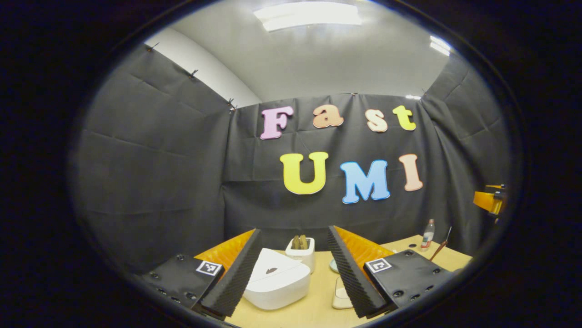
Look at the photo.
whether the white toaster at x=301, y=253 is farther from the viewer than the spot at x=185, y=163
Yes or no?
no
whether the spot at x=326, y=200 is farther from the viewer than the spot at x=172, y=202
Yes or no?
yes
whether the spot at x=403, y=93 is farther from the viewer than the spot at x=176, y=134
Yes or no?
yes
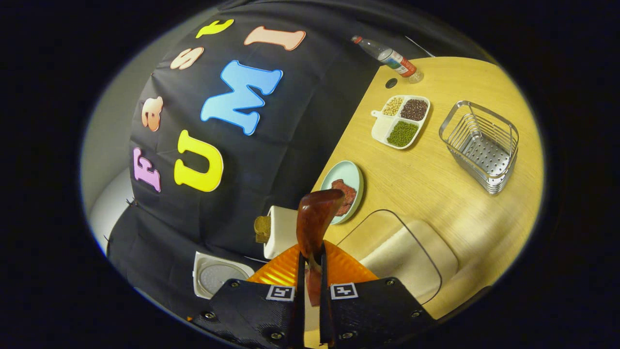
whether the spot at x=331, y=129 is farther from the viewer than the spot at x=237, y=253
Yes or no?
no
whether the dark brown wooden spoon at x=316, y=218 is farther from the viewer than the spot at x=355, y=153
Yes or no?
no
whether the spot at x=388, y=142 is farther from the viewer than the spot at x=381, y=82
Yes or no?
no
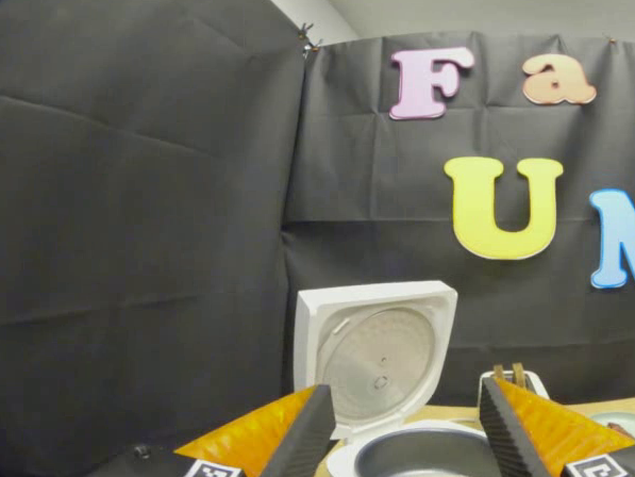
whether the spot at x=150, y=78 is farther from the viewer than the spot at x=291, y=368
Yes or no?
no
whether the spot at x=572, y=192 is farther from the viewer than the spot at x=425, y=462
Yes or no?
yes
whether the spot at x=357, y=148 is farther from the viewer than the spot at x=228, y=270
Yes or no?
yes
